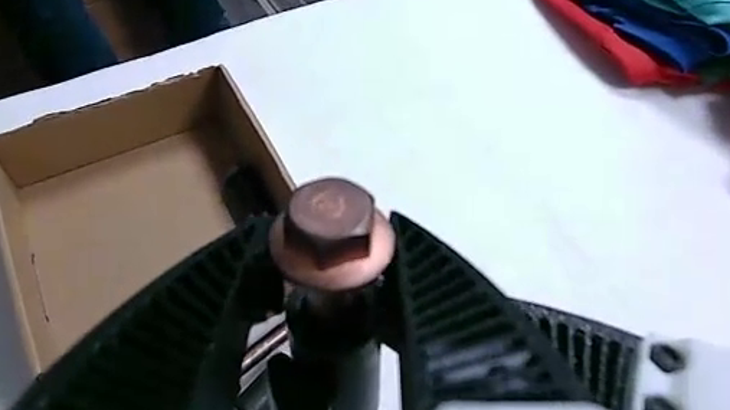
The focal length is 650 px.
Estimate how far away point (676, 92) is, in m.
0.488
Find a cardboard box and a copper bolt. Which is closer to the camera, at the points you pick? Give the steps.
Cardboard box: pixel (107, 189), depth ≈ 42.7 cm
Copper bolt: pixel (331, 243), depth ≈ 11.1 cm
Depths: 11.1 < 42.7
Answer: copper bolt
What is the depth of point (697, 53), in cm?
46.3
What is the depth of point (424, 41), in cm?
52.6
